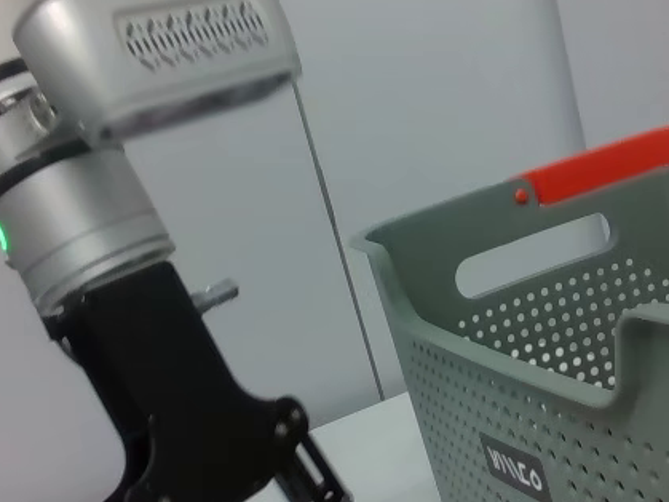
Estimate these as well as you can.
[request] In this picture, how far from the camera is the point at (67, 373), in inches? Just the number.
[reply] 30.5
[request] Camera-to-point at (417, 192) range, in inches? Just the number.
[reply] 33.1
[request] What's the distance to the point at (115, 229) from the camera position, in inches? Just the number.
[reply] 14.9
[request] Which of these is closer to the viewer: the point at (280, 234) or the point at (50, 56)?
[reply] point at (50, 56)
